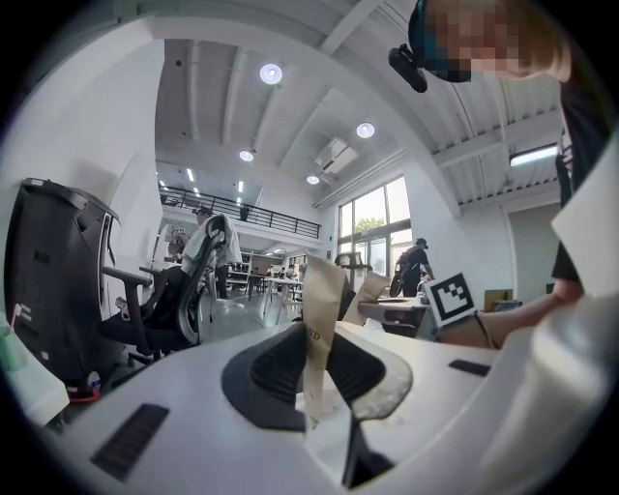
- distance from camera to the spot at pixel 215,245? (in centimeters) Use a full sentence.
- The camera sees the spot at pixel 215,245 at a depth of 71.0 cm.
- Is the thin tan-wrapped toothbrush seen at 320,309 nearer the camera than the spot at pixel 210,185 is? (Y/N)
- Y
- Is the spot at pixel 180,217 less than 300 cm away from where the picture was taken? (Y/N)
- N
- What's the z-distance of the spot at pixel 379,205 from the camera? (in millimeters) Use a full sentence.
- In this image, the depth of the spot at pixel 379,205 is roughly 4716 mm.
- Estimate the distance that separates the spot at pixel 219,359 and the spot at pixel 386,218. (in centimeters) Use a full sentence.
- In the real scene, the spot at pixel 219,359 and the spot at pixel 386,218 are separated by 514.9 cm, point to point.
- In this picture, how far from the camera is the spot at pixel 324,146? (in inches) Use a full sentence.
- Seen from the camera, the spot at pixel 324,146 lies at a depth of 194.1 in.
